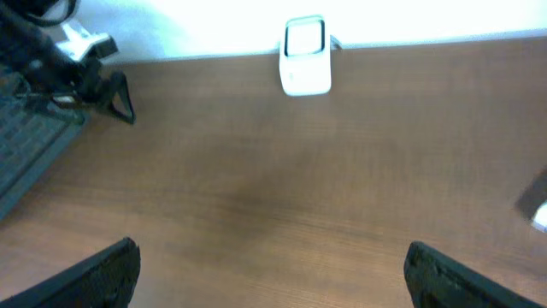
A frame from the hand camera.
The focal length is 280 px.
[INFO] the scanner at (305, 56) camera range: 0.490m
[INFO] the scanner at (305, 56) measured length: 0.147m
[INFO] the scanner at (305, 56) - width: 0.090m
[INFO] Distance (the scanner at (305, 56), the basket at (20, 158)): 0.580m
